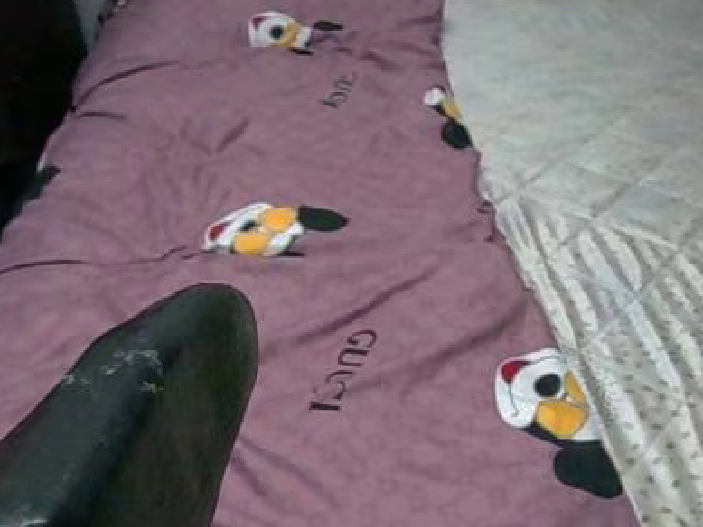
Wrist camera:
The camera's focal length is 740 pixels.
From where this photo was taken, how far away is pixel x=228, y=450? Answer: Somewhere near 9.9 centimetres.
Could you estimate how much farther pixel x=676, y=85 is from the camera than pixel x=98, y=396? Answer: It's 91.4 centimetres deeper.
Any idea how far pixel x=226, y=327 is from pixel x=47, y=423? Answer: It's about 3.0 centimetres.
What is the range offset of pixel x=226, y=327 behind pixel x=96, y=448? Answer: 3.1 centimetres farther.
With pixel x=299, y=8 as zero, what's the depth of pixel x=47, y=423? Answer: That's about -102.5 centimetres.
